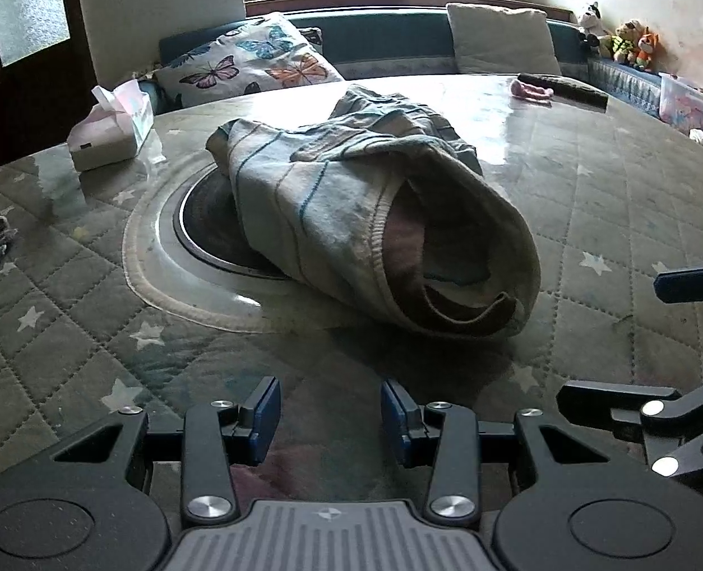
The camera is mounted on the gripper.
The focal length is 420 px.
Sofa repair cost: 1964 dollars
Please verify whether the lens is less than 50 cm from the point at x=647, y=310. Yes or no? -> yes
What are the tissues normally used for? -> Wiping hands or faces
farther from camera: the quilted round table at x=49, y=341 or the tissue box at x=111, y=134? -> the tissue box
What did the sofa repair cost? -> The sofa repair cost 1964 dollars.
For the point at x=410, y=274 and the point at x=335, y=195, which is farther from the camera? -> the point at x=335, y=195
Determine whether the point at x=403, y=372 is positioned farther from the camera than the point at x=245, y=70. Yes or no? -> no
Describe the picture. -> A robot gripper faces a striped, crumpled cloth on a table with a quilted, star-patterned cover, with tissues, cushions and soft toys behind it.
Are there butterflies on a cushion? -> Yes, one cushion has a butterfly print.
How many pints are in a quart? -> Two pints
